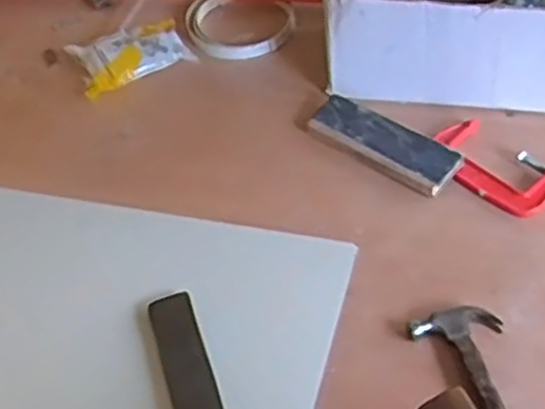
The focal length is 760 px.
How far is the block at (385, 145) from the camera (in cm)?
102.4
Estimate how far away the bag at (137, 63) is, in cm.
118.0
